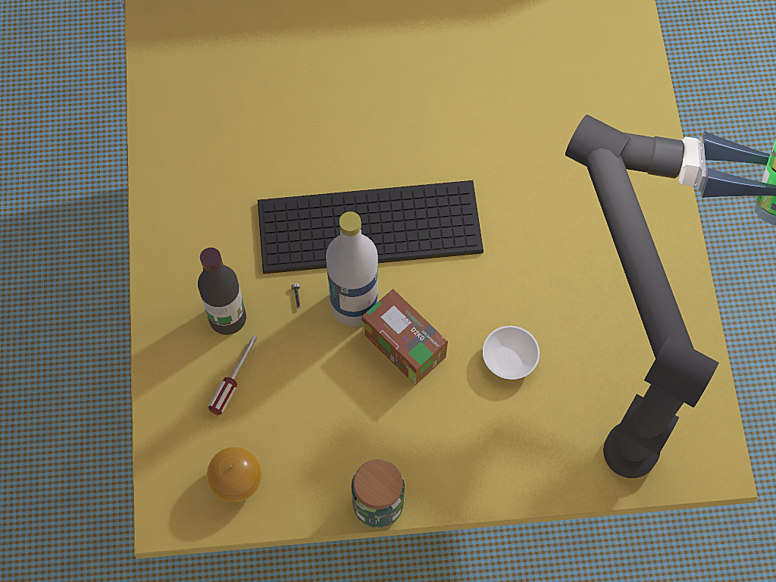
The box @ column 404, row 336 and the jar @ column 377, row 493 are 0.26 m apart.
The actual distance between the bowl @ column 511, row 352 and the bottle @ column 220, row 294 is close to 0.47 m.
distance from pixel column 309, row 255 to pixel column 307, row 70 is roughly 0.36 m
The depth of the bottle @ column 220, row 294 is 1.96 m.
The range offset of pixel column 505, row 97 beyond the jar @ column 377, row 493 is 0.40 m.
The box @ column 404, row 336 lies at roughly 2.02 m from the camera.
